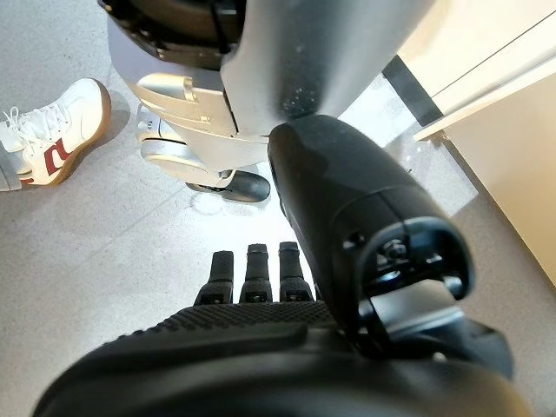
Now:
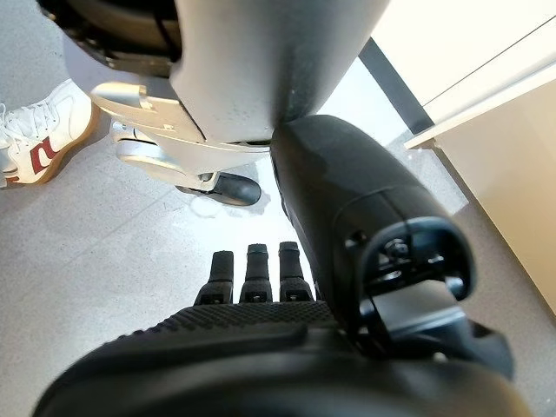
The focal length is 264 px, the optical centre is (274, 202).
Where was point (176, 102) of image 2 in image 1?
[220, 93]
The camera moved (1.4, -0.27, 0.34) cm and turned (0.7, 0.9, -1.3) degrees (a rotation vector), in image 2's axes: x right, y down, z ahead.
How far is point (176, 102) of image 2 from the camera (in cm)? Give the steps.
Same point in image 1: (220, 93)
Lens distortion: small
Without the rotation = (220, 93) rotated by (-0.7, -0.9, 1.3) degrees = (218, 95)
Shift in x = 218 - 176 = 42 px
Pixels from centre = 218 - 274 = -56 px
Depth = (focal length * move right - pixels from centre * move ahead) / shift = (264 * 1.4 - (-56) * 0.34) / 42 = (369.6 - (-19.04)) / 42 = 388.64 / 42 = 9.3 cm
